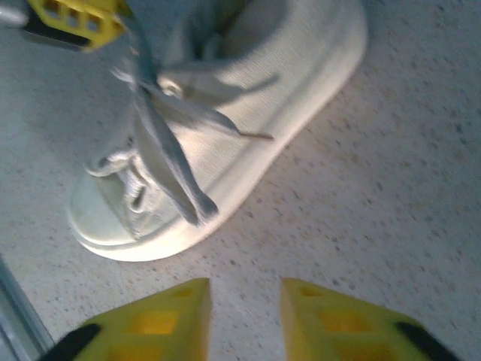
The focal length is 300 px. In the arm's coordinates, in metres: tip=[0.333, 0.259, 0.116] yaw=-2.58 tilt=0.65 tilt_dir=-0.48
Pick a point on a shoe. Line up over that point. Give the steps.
Shoe: at (251, 68)
Where the gripper would land: (304, 249)
Offset right in the image ≈ -0.007 m
Offset up in the image ≈ 0.088 m
Image right, in the arm's axes = (cos(yaw), sin(yaw)) = (cos(-2.58), sin(-2.58)) = (-0.846, -0.533)
Image up, in the arm's axes = (-sin(yaw), cos(yaw)) = (0.533, -0.846)
Move = offset right × image right + offset up × image up = -0.007 × (-0.846, -0.533) + 0.088 × (0.533, -0.846) = (0.053, -0.071) m
Target = tip + move = (0.333, 0.259) + (0.053, -0.071) = (0.386, 0.188) m
Distance to move = √(0.053² + (-0.071)²) = 0.089 m
Already lined up (within 0.02 m)? 0.089 ≥ 0.02, so no
